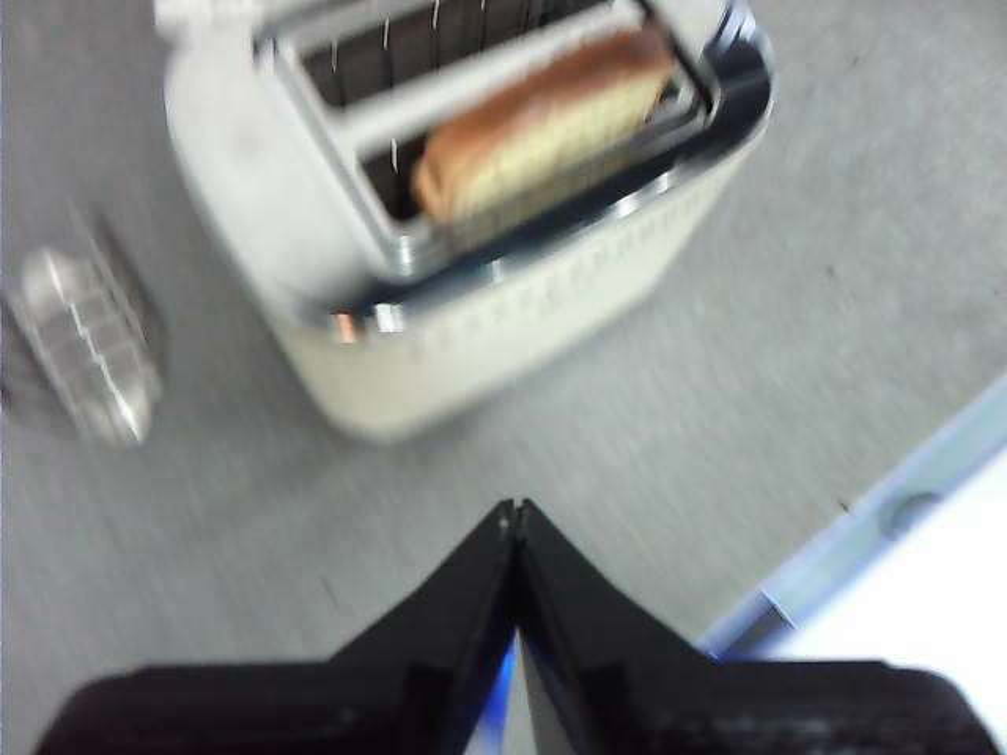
Please state whether the bread is down or up from the toaster in the image frame. Answer: up
Keeping the bread where it is, which way must the toaster be moved to reach it, right or left? Answer: right
